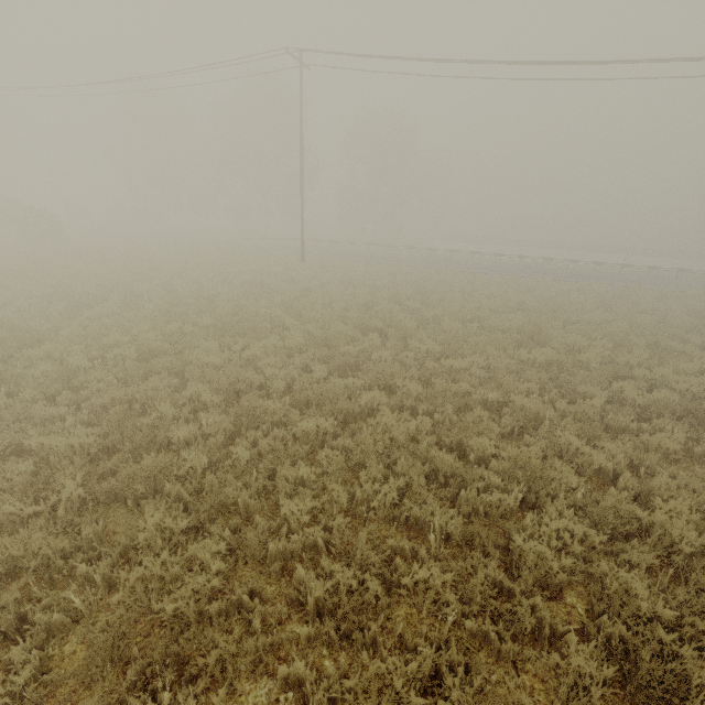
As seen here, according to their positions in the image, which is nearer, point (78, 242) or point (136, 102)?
point (78, 242)

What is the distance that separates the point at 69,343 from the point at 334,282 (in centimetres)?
1220

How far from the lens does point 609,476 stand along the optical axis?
5949mm

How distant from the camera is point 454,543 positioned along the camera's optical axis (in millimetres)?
4582

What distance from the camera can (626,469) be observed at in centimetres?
589

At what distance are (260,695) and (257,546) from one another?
1.36 m

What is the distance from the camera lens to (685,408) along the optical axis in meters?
7.75

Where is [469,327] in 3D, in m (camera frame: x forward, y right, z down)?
(12.82, 4.27, -0.90)

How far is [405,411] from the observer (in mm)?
7559

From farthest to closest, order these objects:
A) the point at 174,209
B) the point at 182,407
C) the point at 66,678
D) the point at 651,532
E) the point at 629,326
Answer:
the point at 174,209, the point at 629,326, the point at 182,407, the point at 651,532, the point at 66,678

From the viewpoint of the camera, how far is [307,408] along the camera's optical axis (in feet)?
24.8

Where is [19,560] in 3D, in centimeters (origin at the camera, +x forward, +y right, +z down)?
(392, -371, 231)

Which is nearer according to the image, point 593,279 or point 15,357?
point 15,357

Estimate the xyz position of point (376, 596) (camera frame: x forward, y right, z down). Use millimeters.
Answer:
(4012, 270, 2777)

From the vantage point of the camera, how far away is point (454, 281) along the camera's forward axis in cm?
2133

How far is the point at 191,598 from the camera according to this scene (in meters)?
3.53

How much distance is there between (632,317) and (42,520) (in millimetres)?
19063

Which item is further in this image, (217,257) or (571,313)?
(217,257)

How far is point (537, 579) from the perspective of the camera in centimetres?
411

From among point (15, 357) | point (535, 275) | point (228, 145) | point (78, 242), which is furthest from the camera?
point (228, 145)

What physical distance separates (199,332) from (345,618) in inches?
387
